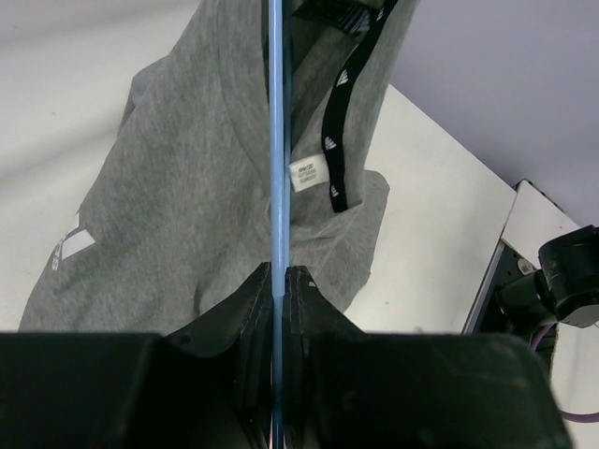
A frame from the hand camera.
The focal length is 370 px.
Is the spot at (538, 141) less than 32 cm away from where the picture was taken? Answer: no
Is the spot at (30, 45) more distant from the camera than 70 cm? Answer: no
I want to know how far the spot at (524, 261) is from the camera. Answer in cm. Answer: 53.0
